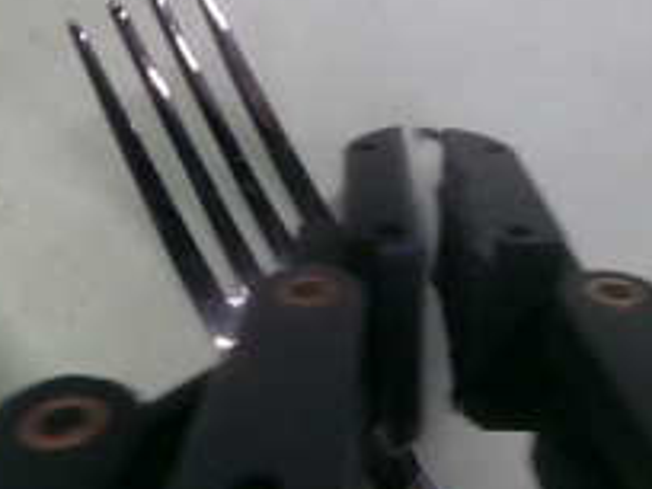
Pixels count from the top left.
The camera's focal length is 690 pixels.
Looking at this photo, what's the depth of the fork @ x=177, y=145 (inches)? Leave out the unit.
4.1
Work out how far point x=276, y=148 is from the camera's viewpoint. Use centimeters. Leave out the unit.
10.6
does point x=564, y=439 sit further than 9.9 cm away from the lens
Nope
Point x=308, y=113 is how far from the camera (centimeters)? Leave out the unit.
10.8
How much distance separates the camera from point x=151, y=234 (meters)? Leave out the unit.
0.102
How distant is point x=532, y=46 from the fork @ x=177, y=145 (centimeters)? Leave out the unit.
6.1
